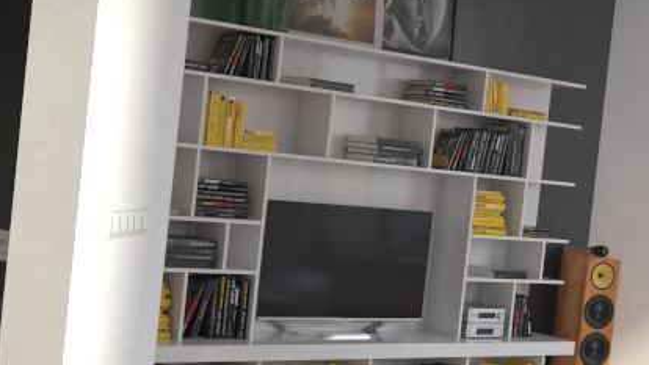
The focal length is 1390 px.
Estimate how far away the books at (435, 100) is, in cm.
786.8
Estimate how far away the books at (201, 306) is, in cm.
691.5
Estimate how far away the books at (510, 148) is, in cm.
826.3
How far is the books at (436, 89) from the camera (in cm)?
786.6
